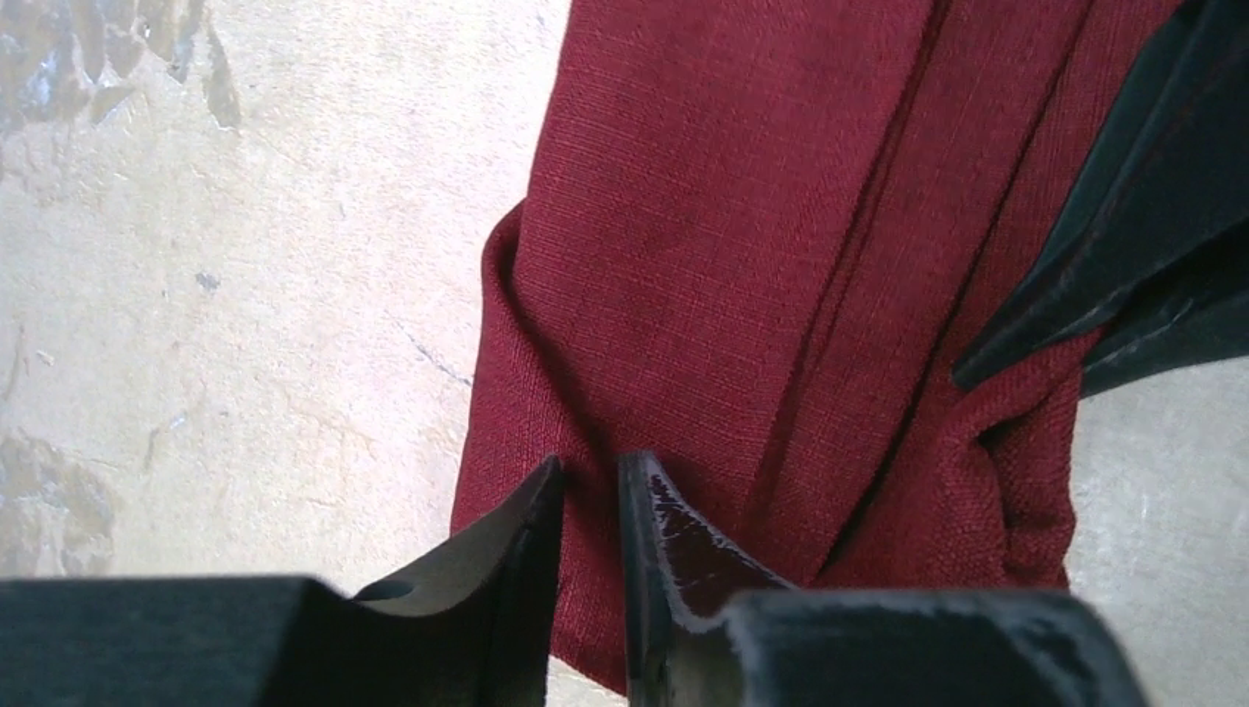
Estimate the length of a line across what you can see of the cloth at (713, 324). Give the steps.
Real size: about 12.3 cm
Opposite edges: (484, 297), (1080, 368)
Size in the image = sqrt((1080 - 484)^2 + (368 - 297)^2) = 600 px
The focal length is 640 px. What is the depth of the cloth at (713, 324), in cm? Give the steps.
Depth = focal length * real size / size in the image = 640 * 12.3 / 600 = 13.1 cm
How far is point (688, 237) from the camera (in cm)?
14.9
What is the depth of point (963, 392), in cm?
13.4
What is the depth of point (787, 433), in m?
0.14
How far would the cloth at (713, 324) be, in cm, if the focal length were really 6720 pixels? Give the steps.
Depth = focal length * real size / size in the image = 6720 * 12.3 / 600 = 137.8 cm
